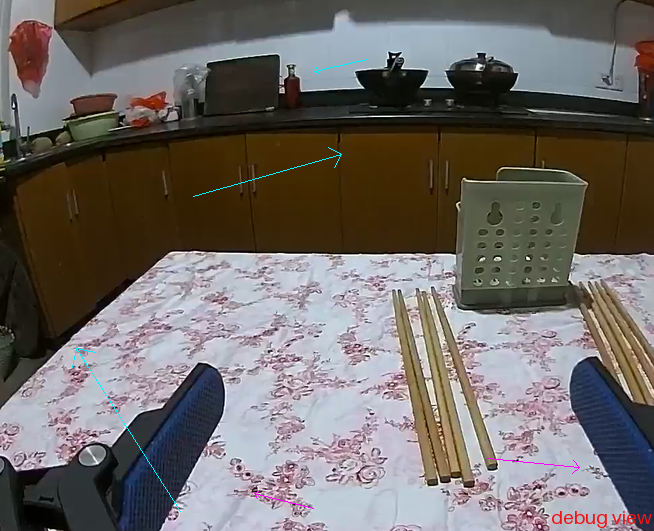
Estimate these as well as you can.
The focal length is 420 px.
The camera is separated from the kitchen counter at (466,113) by 144.8 centimetres.
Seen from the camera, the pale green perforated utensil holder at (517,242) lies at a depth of 39.8 centimetres.
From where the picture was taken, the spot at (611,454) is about 7.7 centimetres away.
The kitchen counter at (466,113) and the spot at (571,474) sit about 147.2 centimetres from each other.
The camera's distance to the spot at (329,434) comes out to 28.8 centimetres.
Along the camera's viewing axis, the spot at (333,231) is 169.3 centimetres out.
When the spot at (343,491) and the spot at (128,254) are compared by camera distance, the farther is the spot at (128,254).
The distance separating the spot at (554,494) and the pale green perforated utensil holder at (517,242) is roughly 26.4 centimetres.
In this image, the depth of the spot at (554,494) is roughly 20.6 centimetres.
